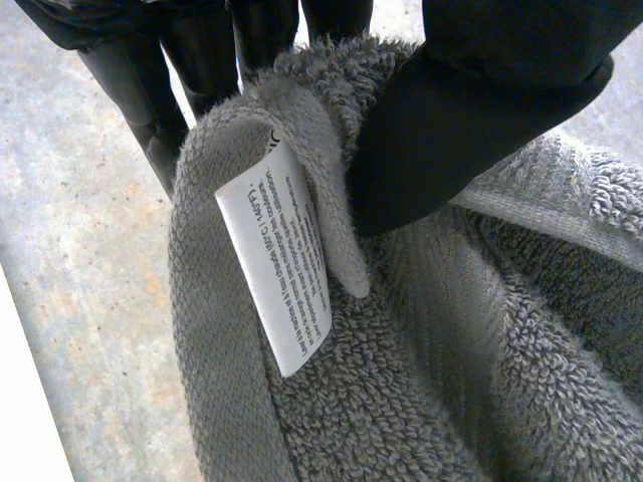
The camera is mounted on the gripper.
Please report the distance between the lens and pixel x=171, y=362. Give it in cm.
69.5 centimetres
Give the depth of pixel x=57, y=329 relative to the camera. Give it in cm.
68.9 centimetres
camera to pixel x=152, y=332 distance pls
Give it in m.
0.705 metres
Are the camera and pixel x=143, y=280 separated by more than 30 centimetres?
Yes
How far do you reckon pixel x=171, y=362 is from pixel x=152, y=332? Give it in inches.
2.5 inches
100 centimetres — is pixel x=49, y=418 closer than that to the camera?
Yes
